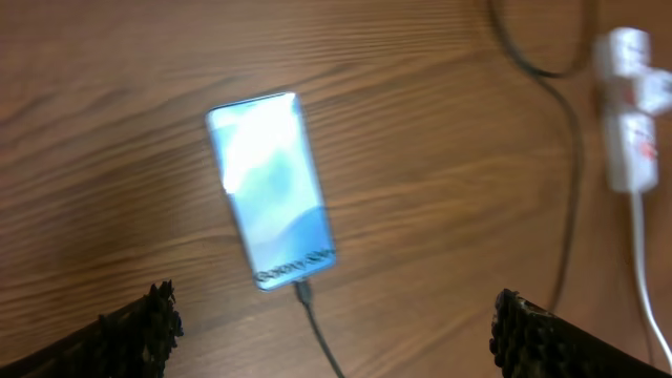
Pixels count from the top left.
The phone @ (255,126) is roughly 7.6 centimeters across.
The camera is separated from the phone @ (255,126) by 27.8 centimeters.
